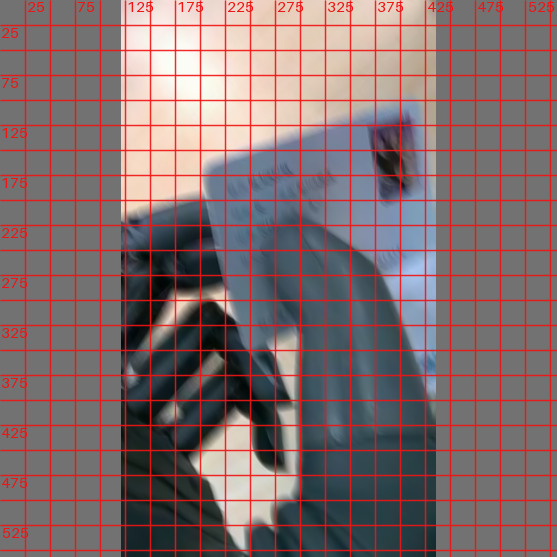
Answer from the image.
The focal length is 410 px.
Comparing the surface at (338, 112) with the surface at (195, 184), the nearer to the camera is the surface at (338, 112).
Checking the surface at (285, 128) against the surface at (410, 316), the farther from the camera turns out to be the surface at (285, 128).
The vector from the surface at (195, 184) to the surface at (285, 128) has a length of 3.1 inches.
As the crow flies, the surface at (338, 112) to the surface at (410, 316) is 5.3 inches.
